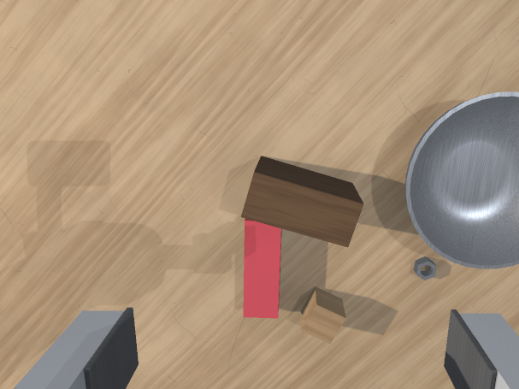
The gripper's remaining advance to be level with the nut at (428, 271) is 19.6 cm.
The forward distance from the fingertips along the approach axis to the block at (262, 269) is 17.8 cm.
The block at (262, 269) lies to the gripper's left.
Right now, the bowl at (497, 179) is 25.7 cm from the gripper tips.
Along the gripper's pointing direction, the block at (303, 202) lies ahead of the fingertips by 14.8 cm.
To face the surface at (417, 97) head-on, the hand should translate 9.7 cm to the right and 5.5 cm up.
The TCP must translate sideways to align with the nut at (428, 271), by 11.6 cm to the right.
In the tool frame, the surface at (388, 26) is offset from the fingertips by 7.1 cm to the right, 10.8 cm up and 20.3 cm forward.
